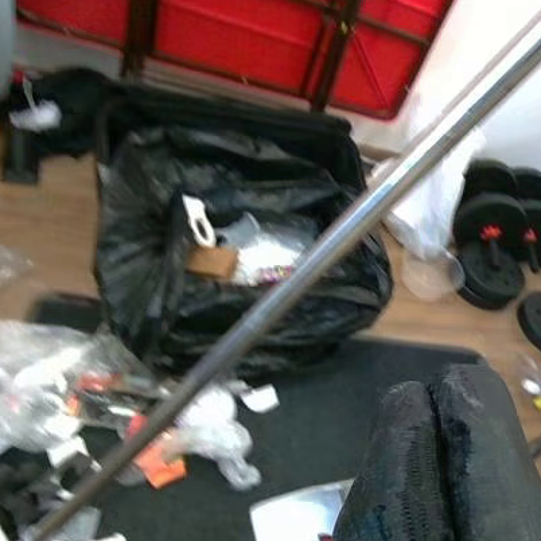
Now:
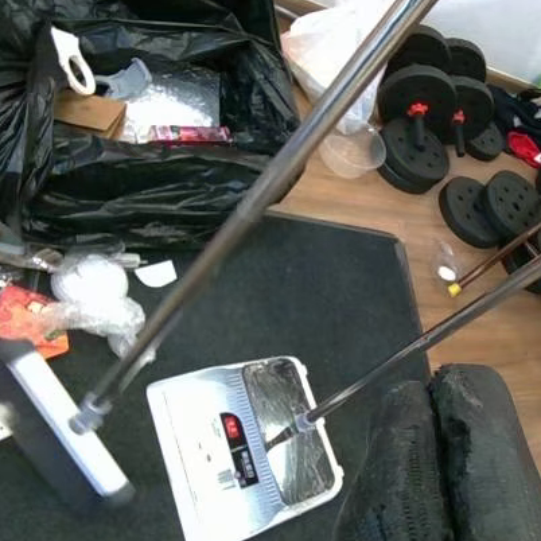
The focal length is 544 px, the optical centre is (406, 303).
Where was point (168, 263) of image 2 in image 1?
[270, 388]
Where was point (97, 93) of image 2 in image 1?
[217, 245]
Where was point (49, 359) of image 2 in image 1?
[167, 483]
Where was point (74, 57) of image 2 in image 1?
[200, 217]
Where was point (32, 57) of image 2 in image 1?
[169, 221]
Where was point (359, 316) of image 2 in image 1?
hidden
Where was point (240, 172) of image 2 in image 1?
[335, 303]
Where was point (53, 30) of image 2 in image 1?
[184, 198]
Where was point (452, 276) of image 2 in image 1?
[537, 389]
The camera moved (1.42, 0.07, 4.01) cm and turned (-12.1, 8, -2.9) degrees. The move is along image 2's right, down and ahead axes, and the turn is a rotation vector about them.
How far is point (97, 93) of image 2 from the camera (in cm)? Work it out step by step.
Same point in image 1: (217, 245)
Lens distortion: small
With the camera's turn undone = (217, 245) rotated by (12.1, -8, 2.9) degrees = (121, 103)
Disparity in x = 121 - 97 = 24 px
Pixels from centre = 121 - 406 = -285 px
Depth = (focal length * move right - pixels from centre * move ahead) / disparity = (544 * 1.42 - (-285) * 4.01) / 24 = (772.48 - (-1142.85)) / 24 = 1915.33 / 24 = 79.8 cm
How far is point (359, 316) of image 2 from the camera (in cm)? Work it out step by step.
Same point in image 1: hidden, so can't triangulate
Estimated depth: about 103.3 cm
